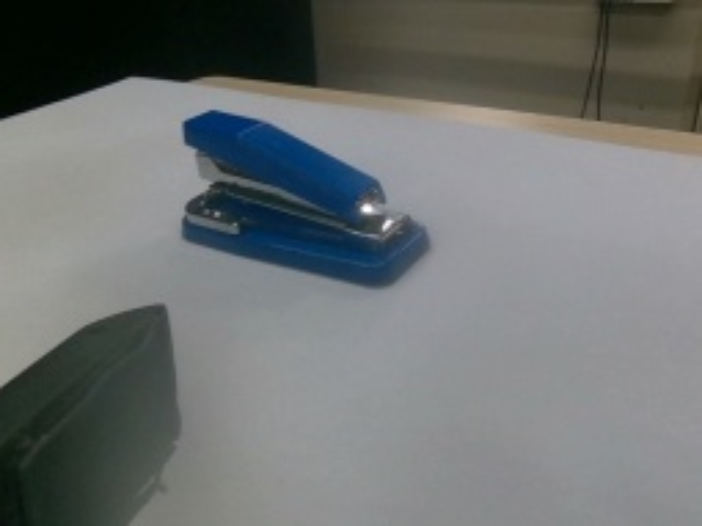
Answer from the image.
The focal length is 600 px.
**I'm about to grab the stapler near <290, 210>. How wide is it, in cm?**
5.9 cm

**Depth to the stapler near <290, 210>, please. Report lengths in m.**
0.297 m

